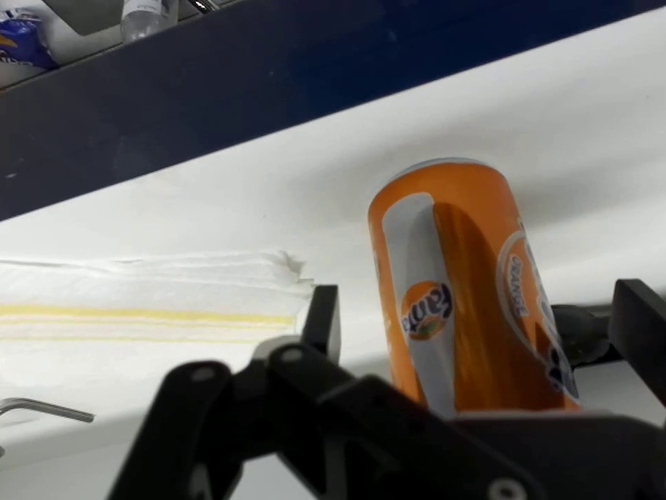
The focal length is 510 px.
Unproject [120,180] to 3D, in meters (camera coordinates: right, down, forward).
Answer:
(-0.070, -0.023, 0.175)

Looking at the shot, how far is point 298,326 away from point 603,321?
19.9 centimetres

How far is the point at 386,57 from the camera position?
15.7cm

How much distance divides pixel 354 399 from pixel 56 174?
0.492 feet

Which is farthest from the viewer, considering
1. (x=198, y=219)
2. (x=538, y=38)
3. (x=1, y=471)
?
(x=1, y=471)

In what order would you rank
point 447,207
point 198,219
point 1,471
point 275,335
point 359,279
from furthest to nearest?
1. point 1,471
2. point 275,335
3. point 359,279
4. point 198,219
5. point 447,207

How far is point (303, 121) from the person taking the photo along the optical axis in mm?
157

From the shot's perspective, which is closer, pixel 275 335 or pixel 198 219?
pixel 198 219

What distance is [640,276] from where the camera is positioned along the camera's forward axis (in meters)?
0.29

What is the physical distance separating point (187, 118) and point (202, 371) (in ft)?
0.33

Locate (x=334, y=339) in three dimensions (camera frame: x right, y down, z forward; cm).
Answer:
(0.0, 2.4, 13.4)

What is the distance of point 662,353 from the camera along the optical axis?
124 millimetres

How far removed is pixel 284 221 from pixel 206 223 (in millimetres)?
29

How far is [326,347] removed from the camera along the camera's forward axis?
0.413 feet

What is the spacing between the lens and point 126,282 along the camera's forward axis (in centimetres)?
22.8

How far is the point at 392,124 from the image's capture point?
160mm

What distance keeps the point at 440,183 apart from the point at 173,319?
0.17 meters

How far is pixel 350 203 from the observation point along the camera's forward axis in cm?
19.5

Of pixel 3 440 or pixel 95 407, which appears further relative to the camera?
pixel 3 440

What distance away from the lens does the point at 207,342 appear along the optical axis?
0.980ft

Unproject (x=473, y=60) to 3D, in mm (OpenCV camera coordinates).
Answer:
(41, -55, 144)

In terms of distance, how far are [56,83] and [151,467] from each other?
18.9 centimetres

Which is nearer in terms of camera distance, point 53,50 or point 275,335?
point 275,335
